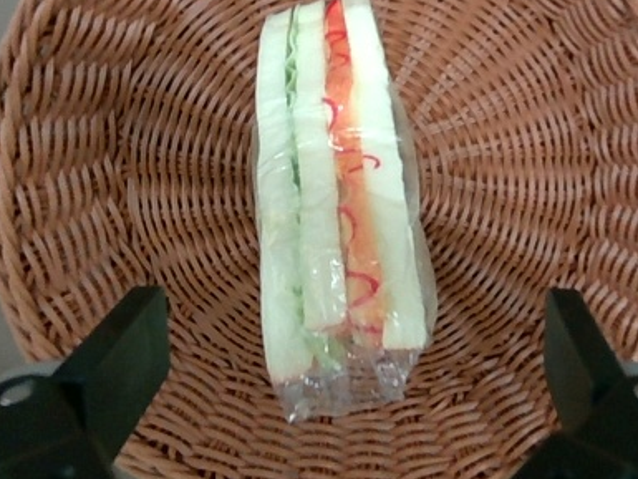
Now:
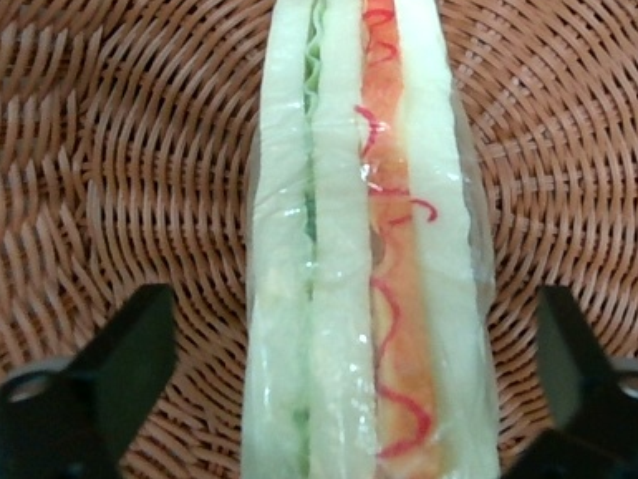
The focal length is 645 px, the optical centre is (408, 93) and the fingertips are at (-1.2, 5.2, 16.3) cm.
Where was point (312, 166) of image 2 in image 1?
[294, 139]
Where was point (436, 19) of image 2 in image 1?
[376, 34]
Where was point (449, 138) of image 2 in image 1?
[387, 113]
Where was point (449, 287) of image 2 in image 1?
[389, 206]
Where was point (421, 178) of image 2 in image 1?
[369, 140]
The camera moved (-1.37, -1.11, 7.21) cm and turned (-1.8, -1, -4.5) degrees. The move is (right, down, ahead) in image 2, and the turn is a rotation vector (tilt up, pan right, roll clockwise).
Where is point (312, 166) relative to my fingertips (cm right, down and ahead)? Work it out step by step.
Match in image 1: (294, 139)
Lens distortion: small
Corrected for the turn = (294, 139) rotated by (1.8, 1, 4.5) degrees = (303, 110)
Parallax in y = 110 - 166 = -56 px
Pixels from centre = 110 - 93 = 17 px
Depth = (focal length × move down - pixels from centre × move ahead) / parallax = (645 × (-1.11) - 17 × 7.21) / (-56) = (-715.95 - 122.57) / (-56) = -838.52 / (-56) = 15.0 cm
Right of the camera = (x - centre x) × depth / focal length = (312 - 408) × 15.0 / 645 = -2.2 cm
Down from the camera = (y - centre y) × depth / focal length = (166 - 93) × 15.0 / 645 = 1.7 cm
Offset = (right, down, depth) - fingertips = (-2.2, 1.7, 15.0) - (-1.2, 5.2, 16.3) = (-1.0, -3.5, -1.3) cm
Between the fingers? no
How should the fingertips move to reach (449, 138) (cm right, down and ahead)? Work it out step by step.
Match in image 1: (387, 113)
Lens distortion: small
Corrected for the turn = (387, 113) rotated by (1.8, 1, 4.5) degrees = (398, 91)
Parallax in x = 398 - 449 = -51 px
Pixels from centre = 398 - 408 = -10 px
Depth = (focal length × move right - pixels from centre × move ahead) / parallax = (645 × (-1.37) - (-10) × 7.21) / (-51) = (-883.65 - (-72.1)) / (-51) = -811.55 / (-51) = 15.9 cm
Right of the camera = (x - centre x) × depth / focal length = (449 - 408) × 15.9 / 645 = 1.0 cm
Down from the camera = (y - centre y) × depth / focal length = (138 - 93) × 15.9 / 645 = 1.1 cm
Offset = (right, down, depth) - fingertips = (1.0, 1.1, 15.9) - (-1.2, 5.2, 16.3) = (2.2, -4.1, -0.4) cm
Between the fingers? no
